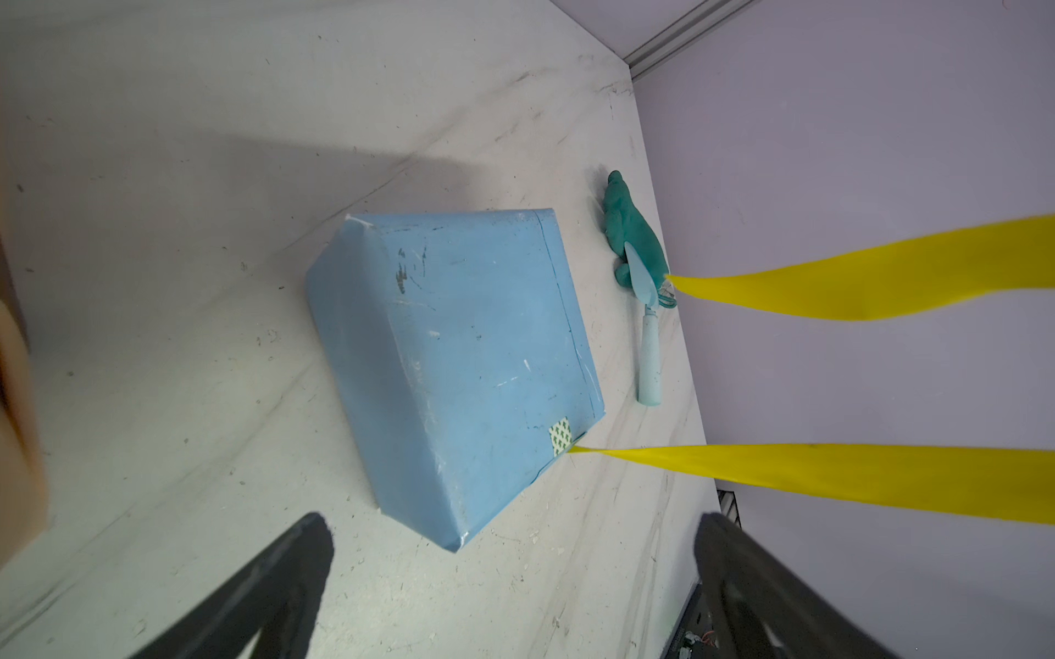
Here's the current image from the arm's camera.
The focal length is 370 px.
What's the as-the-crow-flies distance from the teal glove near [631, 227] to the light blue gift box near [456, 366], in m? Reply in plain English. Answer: The direct distance between the teal glove and the light blue gift box works out to 0.404 m.
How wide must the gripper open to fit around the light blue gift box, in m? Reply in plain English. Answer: In reality, the light blue gift box is 0.145 m wide.
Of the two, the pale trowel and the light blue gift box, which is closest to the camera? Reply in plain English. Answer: Comparing the pale trowel with the light blue gift box, the nearer to the camera is the light blue gift box.
